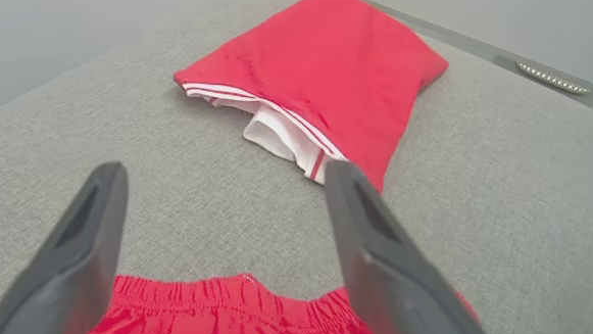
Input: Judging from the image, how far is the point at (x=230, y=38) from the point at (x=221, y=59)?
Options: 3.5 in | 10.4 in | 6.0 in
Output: 3.5 in
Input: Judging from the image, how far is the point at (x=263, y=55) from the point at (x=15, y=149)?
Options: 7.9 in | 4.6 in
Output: 7.9 in
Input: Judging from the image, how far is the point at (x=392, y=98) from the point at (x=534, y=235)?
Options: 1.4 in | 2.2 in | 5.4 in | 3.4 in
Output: 5.4 in
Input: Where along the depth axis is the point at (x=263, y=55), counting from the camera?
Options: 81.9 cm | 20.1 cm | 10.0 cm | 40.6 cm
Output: 40.6 cm
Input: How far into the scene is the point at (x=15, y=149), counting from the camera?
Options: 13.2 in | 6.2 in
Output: 13.2 in
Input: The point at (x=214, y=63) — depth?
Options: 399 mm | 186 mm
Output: 399 mm
